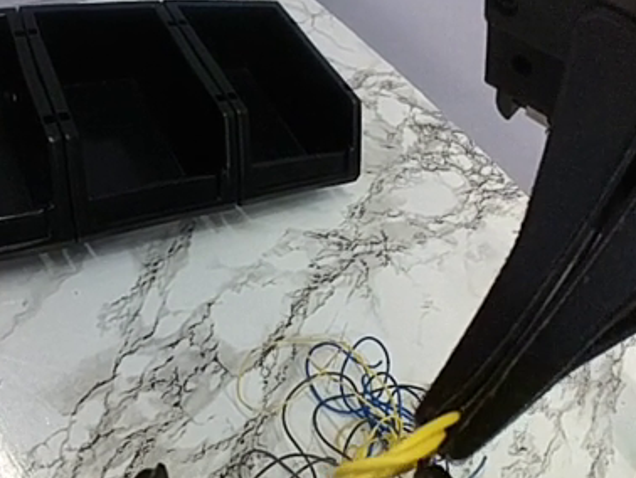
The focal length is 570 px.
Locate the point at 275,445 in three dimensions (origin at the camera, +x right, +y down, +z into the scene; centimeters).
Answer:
(-2.5, 12.7, 33.3)

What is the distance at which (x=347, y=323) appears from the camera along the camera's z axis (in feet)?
1.354

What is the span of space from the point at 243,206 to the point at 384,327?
0.139m

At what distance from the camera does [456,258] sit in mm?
508

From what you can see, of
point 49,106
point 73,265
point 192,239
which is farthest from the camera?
point 192,239

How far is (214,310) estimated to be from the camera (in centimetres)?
37.2

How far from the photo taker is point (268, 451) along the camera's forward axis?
329mm

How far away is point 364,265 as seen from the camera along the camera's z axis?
455 millimetres

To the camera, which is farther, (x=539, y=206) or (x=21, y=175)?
(x=21, y=175)

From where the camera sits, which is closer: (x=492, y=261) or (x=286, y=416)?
(x=286, y=416)

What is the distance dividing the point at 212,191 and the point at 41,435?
19.5 centimetres

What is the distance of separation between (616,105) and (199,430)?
0.296 m

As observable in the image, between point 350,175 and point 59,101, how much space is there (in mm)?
240

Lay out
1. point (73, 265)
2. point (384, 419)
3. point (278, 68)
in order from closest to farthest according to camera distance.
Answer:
point (73, 265), point (384, 419), point (278, 68)

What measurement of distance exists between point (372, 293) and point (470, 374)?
1.170 ft

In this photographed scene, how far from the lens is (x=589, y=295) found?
0.261 ft

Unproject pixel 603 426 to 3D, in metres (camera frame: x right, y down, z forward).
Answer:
(0.262, 0.175, 0.461)

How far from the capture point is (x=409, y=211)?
52.1cm

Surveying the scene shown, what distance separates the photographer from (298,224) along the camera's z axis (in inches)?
17.73

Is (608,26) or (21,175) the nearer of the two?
(608,26)

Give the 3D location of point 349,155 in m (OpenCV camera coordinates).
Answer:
(0.025, -0.067, 0.457)

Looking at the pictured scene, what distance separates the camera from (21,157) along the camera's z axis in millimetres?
363

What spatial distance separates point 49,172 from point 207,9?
0.216m
